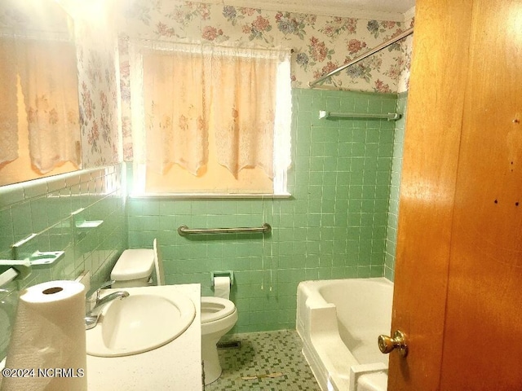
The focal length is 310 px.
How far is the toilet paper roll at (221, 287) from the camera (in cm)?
222.5
